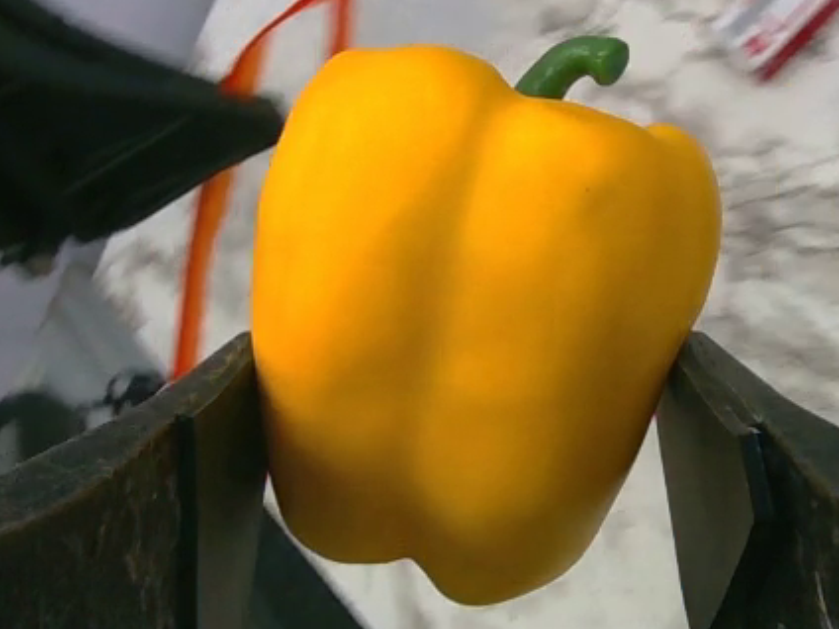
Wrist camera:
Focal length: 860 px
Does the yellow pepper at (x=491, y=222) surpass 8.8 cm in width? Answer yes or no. no
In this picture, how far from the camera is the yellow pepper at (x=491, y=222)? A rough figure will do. 11 cm
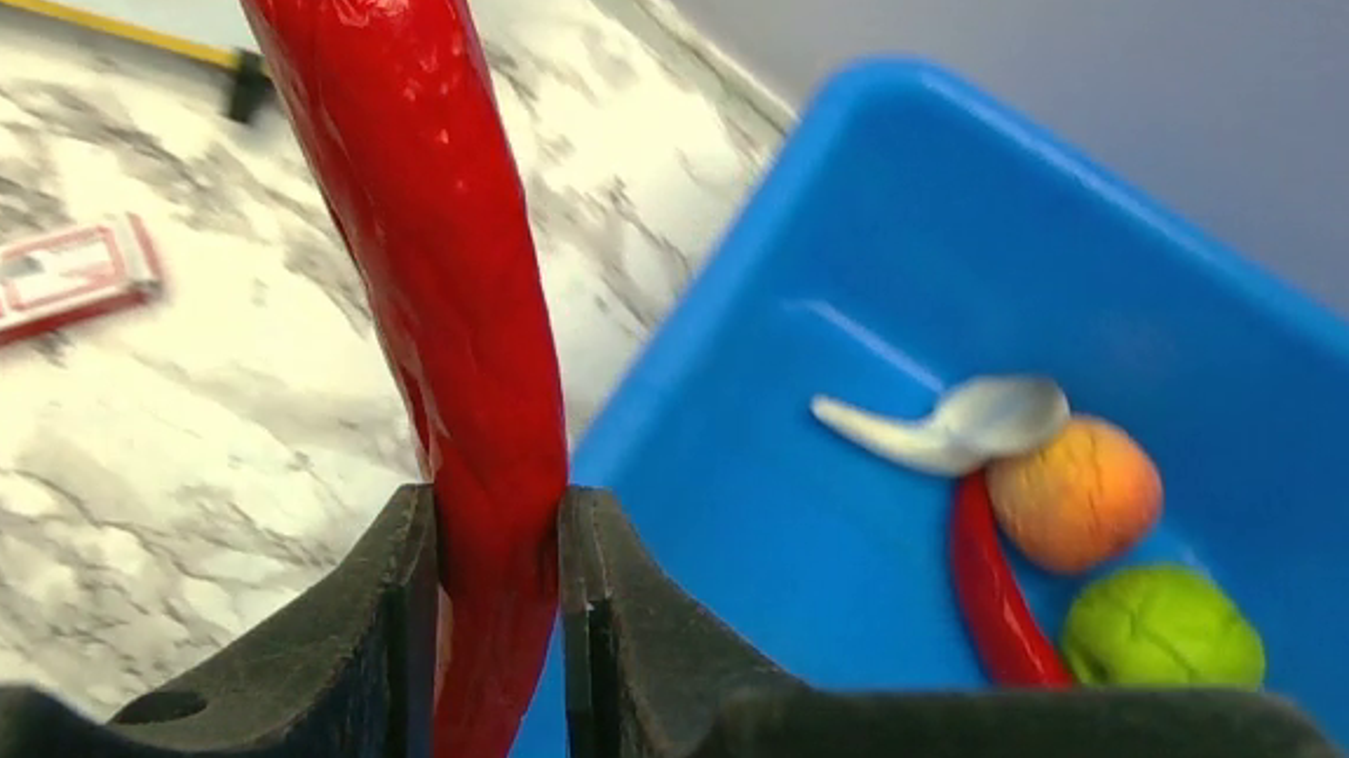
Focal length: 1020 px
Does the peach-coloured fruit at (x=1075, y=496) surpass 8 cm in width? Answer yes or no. no
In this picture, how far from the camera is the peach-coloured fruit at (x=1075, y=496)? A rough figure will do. 41 cm
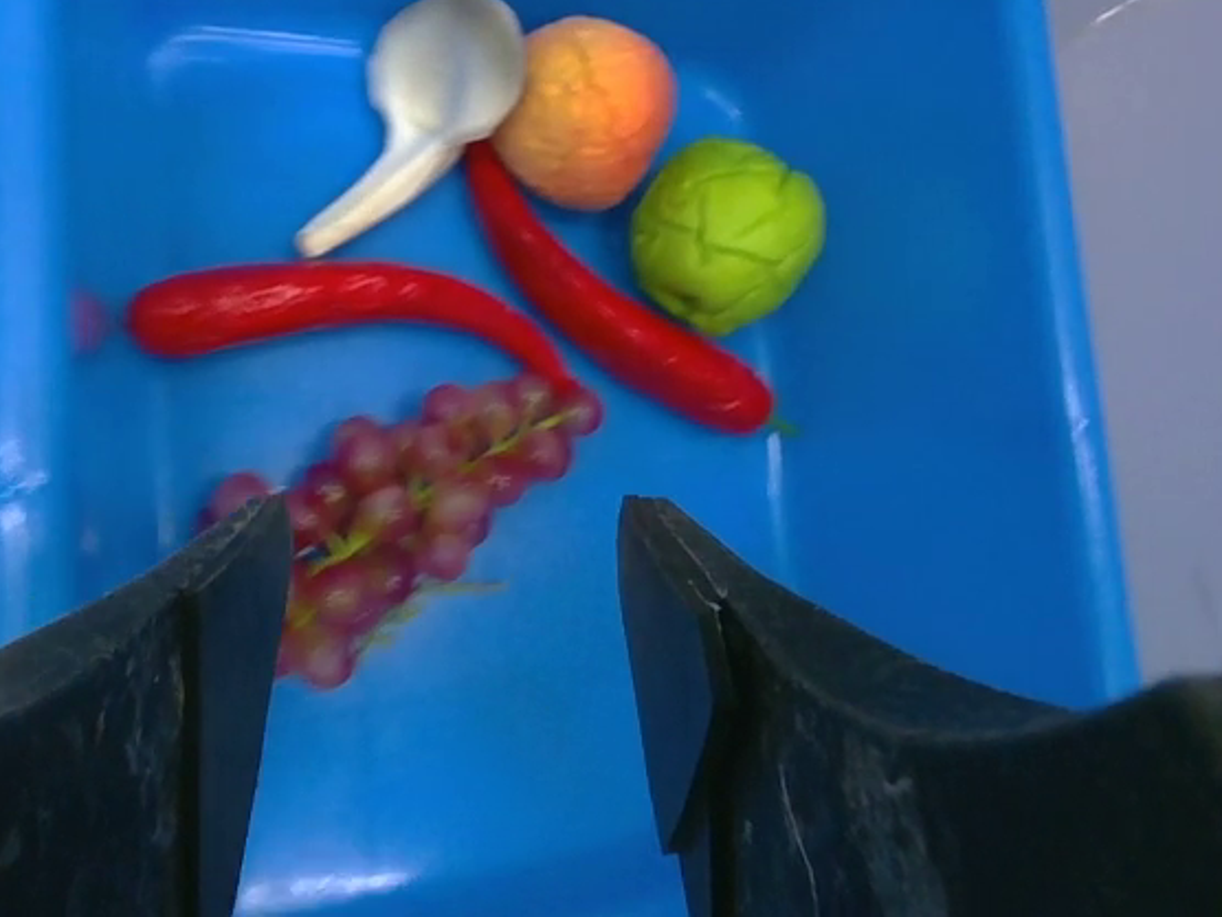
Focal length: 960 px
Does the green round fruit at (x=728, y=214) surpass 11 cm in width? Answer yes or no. no
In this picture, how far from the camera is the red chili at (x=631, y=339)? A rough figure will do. 34 cm
